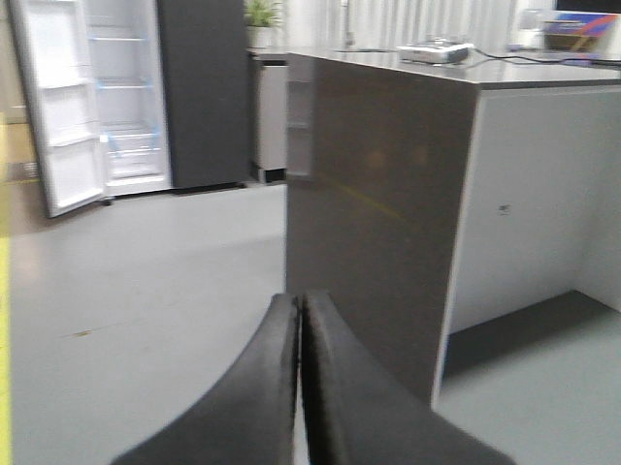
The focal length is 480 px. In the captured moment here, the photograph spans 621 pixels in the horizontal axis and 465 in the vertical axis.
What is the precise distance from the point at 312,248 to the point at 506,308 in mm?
796

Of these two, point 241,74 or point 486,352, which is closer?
point 486,352

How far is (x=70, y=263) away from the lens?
6.771ft

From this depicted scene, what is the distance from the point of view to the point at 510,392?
4.641ft

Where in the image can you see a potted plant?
(260, 15)

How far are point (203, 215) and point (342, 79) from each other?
1502 mm

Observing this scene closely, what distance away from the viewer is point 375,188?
4.153ft

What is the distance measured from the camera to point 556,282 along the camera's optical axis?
192.8 centimetres

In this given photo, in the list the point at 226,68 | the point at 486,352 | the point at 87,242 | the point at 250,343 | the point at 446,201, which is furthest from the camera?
the point at 226,68

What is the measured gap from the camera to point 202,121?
9.185 ft

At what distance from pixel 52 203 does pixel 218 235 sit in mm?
819

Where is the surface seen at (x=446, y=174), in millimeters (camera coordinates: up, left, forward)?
(80, -321, 1043)

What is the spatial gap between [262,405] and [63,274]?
2.14 metres

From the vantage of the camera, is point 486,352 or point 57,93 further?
point 57,93

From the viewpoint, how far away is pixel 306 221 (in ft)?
5.33

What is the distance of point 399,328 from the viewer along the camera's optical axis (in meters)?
1.28

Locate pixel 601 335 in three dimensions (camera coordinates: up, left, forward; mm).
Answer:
(-434, -1054, 1684)

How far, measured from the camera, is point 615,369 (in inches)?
59.87
